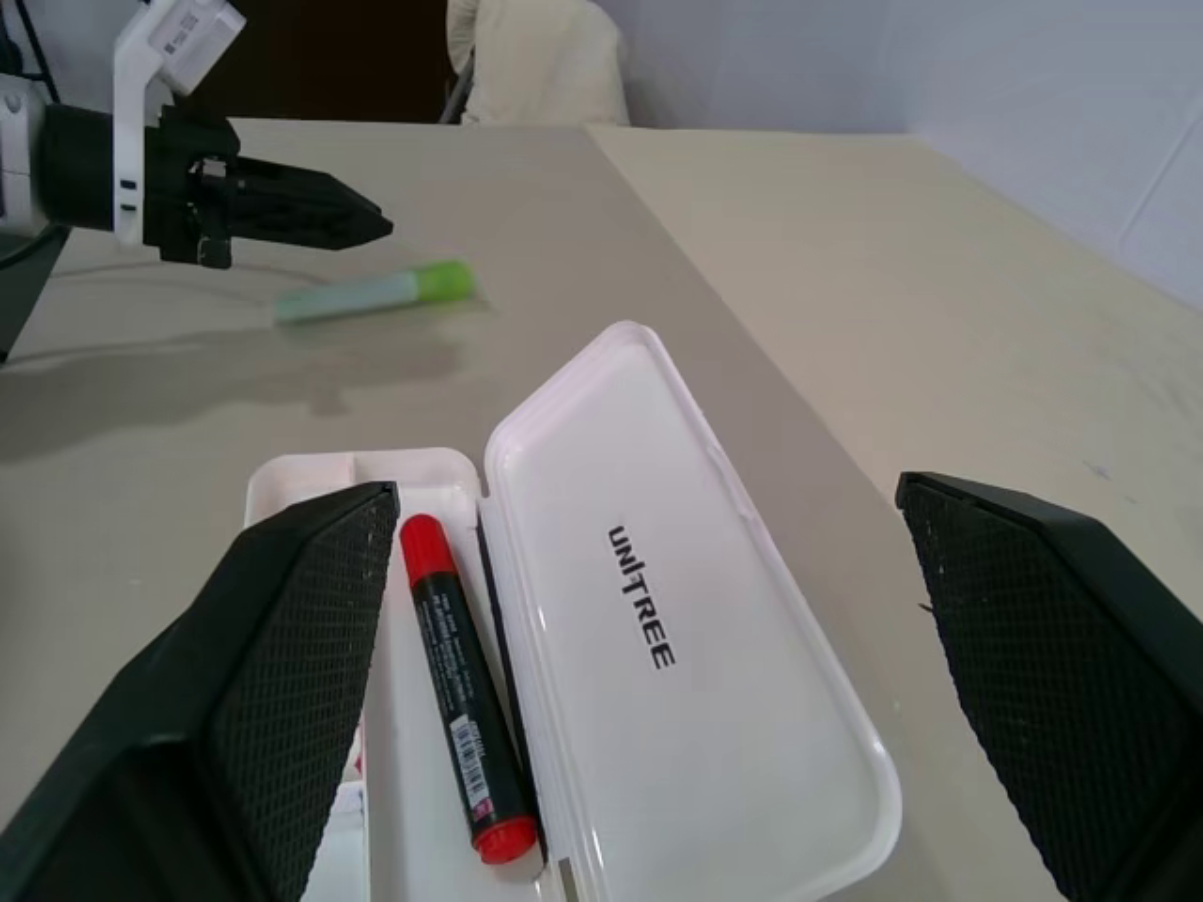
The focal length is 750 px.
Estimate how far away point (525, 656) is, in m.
0.244
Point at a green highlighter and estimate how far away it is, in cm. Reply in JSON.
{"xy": [437, 282], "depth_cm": 43.8}
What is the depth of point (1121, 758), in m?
0.062
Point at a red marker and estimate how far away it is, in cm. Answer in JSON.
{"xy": [499, 812], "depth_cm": 20.7}
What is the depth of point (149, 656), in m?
0.061
